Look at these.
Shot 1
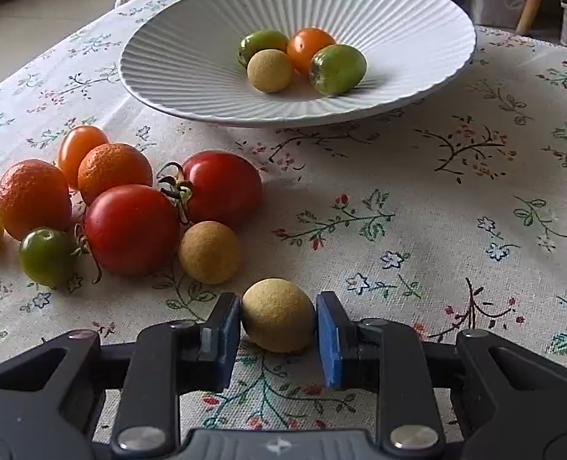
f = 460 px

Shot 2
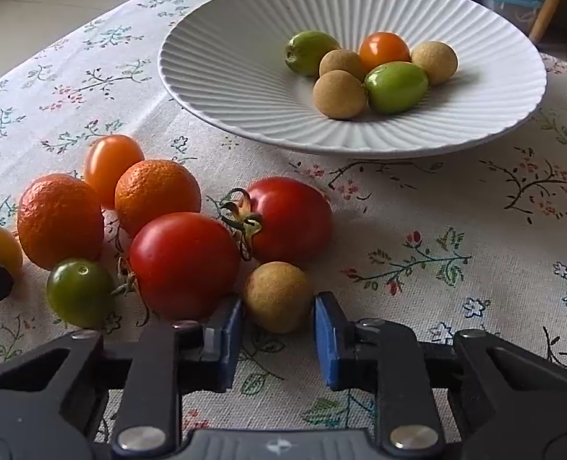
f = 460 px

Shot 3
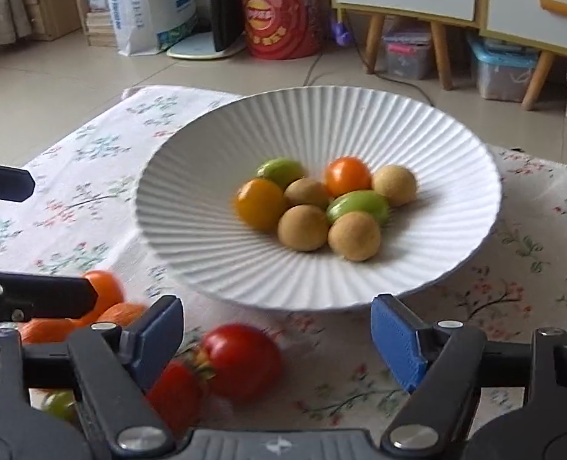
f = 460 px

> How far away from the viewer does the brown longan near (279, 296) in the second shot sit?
15.1cm
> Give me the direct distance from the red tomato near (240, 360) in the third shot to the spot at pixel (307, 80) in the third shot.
110.9cm
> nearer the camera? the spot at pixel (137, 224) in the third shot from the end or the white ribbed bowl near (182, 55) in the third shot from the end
the spot at pixel (137, 224) in the third shot from the end
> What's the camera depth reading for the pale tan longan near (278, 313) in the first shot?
13.8cm
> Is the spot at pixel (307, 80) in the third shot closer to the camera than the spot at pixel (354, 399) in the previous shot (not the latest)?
nope
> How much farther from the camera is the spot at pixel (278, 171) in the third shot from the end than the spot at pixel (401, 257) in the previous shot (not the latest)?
4.4cm
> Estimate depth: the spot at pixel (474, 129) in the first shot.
23.0cm
